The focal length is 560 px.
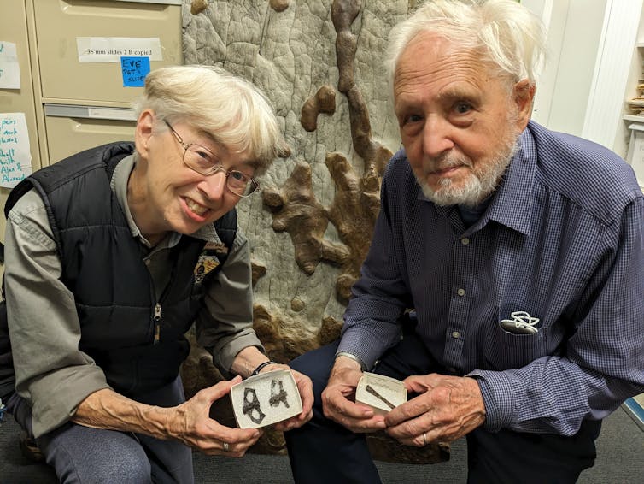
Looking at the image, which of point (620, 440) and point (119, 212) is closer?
point (119, 212)

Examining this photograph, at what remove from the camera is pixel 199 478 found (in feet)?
6.78

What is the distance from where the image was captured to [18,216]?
4.09ft

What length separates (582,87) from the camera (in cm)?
266

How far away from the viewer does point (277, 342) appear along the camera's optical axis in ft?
7.57

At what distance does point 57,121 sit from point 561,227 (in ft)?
6.32

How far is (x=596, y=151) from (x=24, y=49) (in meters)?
2.06

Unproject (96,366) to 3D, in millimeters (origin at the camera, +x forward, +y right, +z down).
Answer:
(1361, -553, 304)

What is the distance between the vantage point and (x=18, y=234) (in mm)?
1237

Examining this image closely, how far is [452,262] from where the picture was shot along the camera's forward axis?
4.67 feet

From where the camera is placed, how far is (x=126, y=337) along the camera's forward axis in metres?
1.41

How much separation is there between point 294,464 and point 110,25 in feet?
5.62

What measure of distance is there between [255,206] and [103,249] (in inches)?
36.3

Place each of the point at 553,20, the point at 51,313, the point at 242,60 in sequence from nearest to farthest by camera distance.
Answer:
1. the point at 51,313
2. the point at 242,60
3. the point at 553,20

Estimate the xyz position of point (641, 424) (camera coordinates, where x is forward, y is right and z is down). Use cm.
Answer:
(244, 140, 80)

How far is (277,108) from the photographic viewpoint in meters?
2.09

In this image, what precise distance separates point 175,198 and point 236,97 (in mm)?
277

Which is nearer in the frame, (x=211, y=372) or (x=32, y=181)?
(x=32, y=181)

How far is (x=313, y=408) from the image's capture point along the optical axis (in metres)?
1.47

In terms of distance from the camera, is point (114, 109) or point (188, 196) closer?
point (188, 196)

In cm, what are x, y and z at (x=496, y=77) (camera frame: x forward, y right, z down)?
(123, 39, -36)

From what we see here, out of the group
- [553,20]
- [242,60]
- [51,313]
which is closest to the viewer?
[51,313]

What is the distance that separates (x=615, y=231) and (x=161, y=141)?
104 cm
